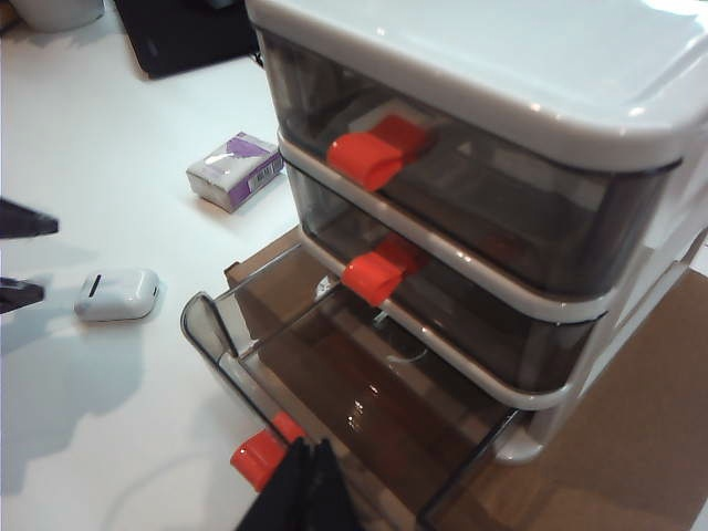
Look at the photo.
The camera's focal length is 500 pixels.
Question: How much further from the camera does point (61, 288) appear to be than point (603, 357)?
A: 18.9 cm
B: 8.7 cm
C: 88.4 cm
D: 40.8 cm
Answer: A

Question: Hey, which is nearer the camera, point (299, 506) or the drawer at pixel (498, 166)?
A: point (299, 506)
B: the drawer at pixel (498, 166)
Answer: A

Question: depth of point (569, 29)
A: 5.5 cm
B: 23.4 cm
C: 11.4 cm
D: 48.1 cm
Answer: C

